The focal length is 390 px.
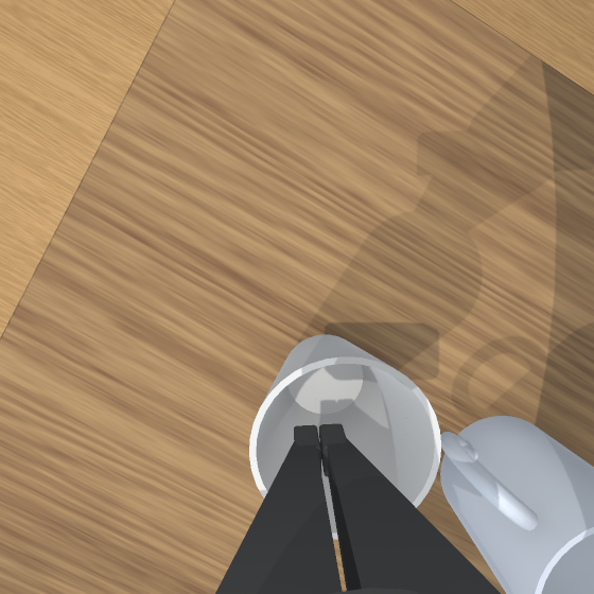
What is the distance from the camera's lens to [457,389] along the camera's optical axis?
278 mm

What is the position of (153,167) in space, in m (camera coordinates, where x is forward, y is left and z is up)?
(0.257, 0.095, 0.086)

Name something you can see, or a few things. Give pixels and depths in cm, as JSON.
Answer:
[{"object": "cup", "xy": [351, 402], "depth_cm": 27.3}, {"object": "mug", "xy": [538, 487], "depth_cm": 20.5}]

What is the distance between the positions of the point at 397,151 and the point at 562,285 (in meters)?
0.148

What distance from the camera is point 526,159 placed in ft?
0.855

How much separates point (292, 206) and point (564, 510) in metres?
0.222

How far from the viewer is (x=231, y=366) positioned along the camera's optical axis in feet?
0.895

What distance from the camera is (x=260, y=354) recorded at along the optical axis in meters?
0.272

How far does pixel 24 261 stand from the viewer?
1.043 meters

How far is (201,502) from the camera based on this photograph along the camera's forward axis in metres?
0.284

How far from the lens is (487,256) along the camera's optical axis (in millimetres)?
267

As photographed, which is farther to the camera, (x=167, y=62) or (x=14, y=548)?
(x=14, y=548)

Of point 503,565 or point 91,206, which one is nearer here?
point 503,565

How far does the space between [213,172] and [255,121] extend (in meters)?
0.043

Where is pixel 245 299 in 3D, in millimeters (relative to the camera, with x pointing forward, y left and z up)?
(268, 35, -2)

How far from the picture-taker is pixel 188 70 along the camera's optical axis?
0.250 metres

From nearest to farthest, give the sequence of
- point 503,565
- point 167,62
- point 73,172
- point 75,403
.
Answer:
point 503,565 < point 167,62 < point 75,403 < point 73,172

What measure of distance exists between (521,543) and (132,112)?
330 mm
